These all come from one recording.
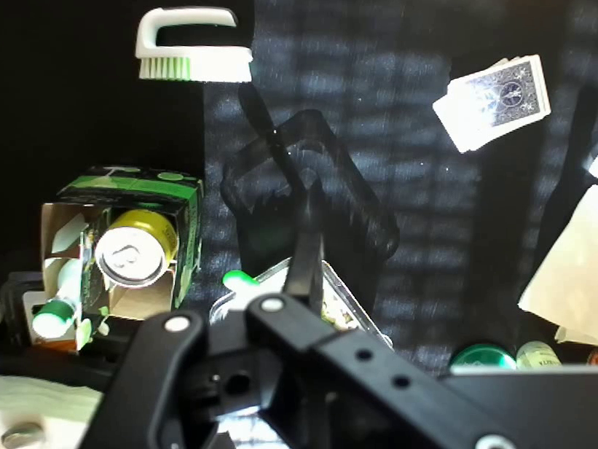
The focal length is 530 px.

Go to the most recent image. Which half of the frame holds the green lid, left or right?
Left

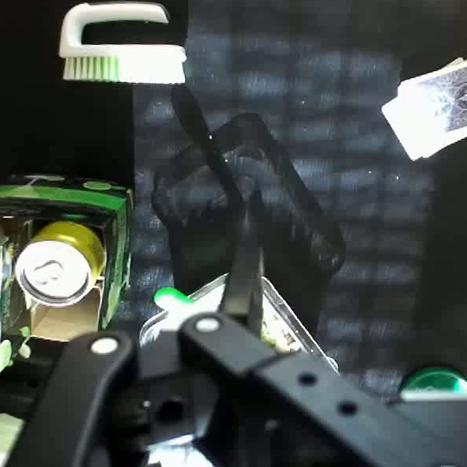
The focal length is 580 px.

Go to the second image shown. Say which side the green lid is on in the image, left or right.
Right

